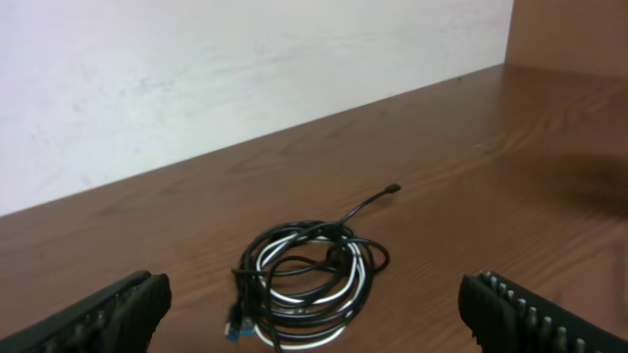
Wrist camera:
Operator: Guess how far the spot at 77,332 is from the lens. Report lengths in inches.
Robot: 2.5 inches
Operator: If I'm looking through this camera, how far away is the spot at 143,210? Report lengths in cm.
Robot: 45.7 centimeters
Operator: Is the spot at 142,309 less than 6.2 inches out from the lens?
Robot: yep
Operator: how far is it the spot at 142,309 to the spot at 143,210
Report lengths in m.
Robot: 0.423 meters
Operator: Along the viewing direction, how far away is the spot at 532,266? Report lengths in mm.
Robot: 306 millimeters
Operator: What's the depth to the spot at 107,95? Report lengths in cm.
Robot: 49.1 centimeters
